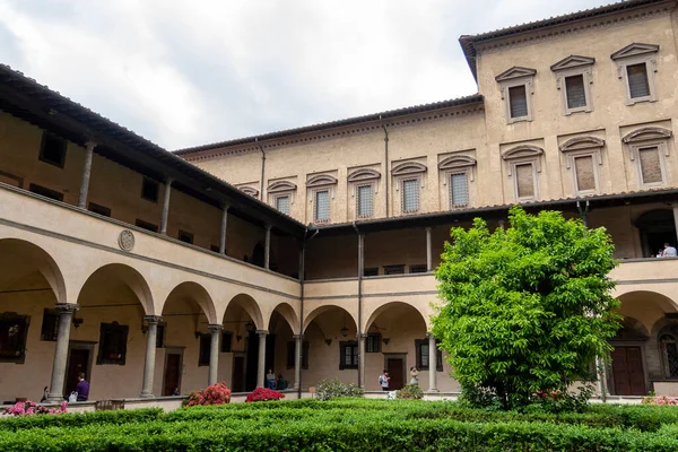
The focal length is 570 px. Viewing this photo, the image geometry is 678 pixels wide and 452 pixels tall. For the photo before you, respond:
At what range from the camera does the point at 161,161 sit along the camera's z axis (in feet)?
60.3

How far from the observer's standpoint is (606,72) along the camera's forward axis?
82.5 feet

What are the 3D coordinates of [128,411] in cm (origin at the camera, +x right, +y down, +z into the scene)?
(-482, 425, 1298)

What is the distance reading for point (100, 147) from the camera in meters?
17.4

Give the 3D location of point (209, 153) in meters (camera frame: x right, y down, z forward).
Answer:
(-7.66, -4.31, 33.59)

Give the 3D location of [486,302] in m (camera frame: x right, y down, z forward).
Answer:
(3.35, 1.73, 12.88)

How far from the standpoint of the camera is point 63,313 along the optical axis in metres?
14.5

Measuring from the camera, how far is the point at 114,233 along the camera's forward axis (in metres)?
16.2

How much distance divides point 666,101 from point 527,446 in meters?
20.7

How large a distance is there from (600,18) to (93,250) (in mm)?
22960

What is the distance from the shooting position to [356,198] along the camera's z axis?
1166 inches

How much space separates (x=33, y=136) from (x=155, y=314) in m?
6.58

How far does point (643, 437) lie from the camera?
7.97 m

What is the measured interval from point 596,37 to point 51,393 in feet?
82.6

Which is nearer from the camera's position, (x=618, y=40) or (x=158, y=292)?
(x=158, y=292)

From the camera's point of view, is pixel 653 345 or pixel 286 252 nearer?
pixel 653 345

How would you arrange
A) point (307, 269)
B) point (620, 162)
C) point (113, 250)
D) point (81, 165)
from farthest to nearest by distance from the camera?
1. point (307, 269)
2. point (620, 162)
3. point (81, 165)
4. point (113, 250)

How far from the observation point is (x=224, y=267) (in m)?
21.0

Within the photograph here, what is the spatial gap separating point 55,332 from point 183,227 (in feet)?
21.6

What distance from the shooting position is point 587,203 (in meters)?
21.3

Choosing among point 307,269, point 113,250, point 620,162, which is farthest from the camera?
point 307,269

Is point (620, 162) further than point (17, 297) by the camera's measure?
Yes

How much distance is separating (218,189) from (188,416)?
10.0 meters
